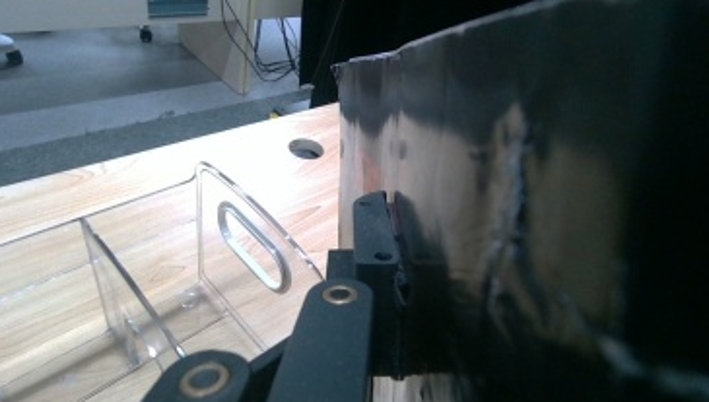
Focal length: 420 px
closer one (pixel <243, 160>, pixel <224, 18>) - Pixel <243, 160>
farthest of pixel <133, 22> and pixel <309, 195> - Pixel <133, 22>
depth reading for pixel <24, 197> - 417 millimeters
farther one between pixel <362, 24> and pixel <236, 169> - Pixel <362, 24>
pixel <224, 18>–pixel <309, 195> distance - 1266 millimeters
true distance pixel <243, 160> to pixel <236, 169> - 22 millimeters
